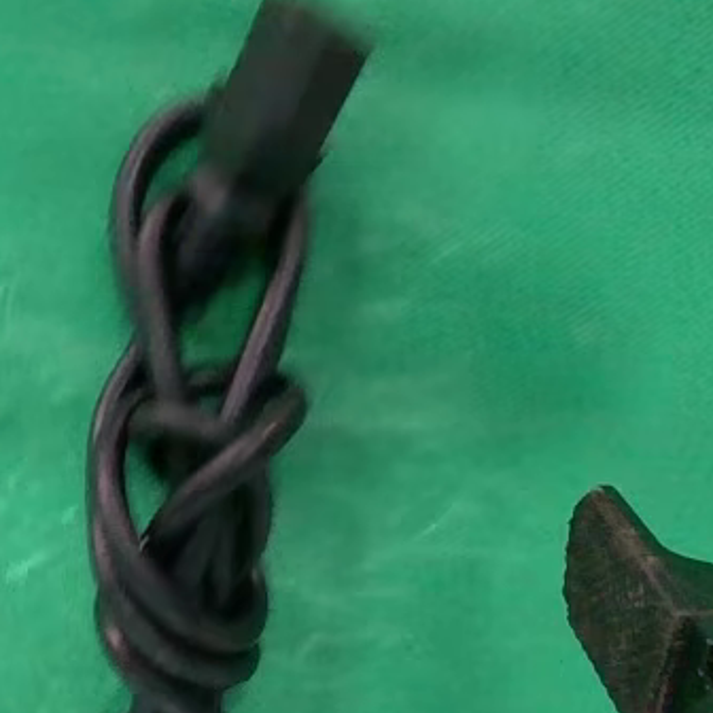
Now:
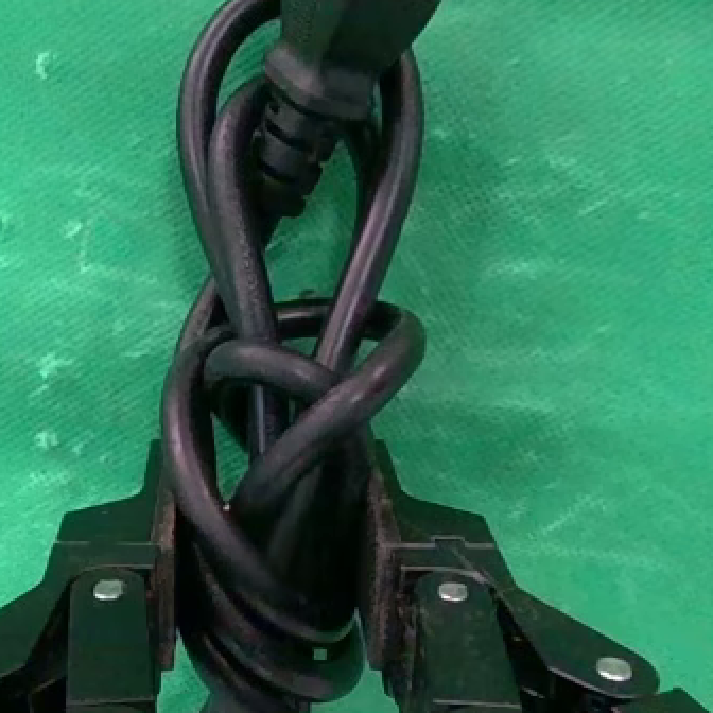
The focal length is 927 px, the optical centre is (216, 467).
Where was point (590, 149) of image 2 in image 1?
[440, 206]
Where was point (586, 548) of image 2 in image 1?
[459, 547]
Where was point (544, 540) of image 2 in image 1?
[422, 542]
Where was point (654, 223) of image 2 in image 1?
[498, 267]
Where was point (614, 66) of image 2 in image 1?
[454, 136]
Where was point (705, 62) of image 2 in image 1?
[530, 130]
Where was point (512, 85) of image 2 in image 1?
[369, 155]
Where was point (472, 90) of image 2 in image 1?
[335, 159]
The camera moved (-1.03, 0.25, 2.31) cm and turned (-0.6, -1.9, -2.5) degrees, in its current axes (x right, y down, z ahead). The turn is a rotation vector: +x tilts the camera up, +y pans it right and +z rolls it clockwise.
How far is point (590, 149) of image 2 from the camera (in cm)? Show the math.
Same point in image 1: (440, 206)
Lens distortion: small
With the camera's turn undone = (440, 206) rotated by (0.6, 1.9, 2.5) degrees = (485, 204)
Disparity in x = 485 - 590 = -105 px
Pixels from centre = 485 - 216 = 269 px
Depth = (focal length × move right - pixels from centre × move ahead) / disparity = (927 × (-1.03) - 269 × 2.31) / (-105) = (-954.81 - 621.39) / (-105) = -1576.2 / (-105) = 15.0 cm
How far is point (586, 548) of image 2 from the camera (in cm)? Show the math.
Same point in image 1: (459, 547)
Lens distortion: small
With the camera's turn undone = (459, 547) rotated by (0.6, 1.9, 2.5) degrees = (488, 549)
Disparity in x = 488 - 586 = -98 px
Pixels from centre = 488 - 216 = 272 px
Depth = (focal length × move right - pixels from centre × move ahead) / disparity = (927 × (-1.03) - 272 × 2.31) / (-98) = (-954.81 - 628.32) / (-98) = -1583.13 / (-98) = 16.2 cm
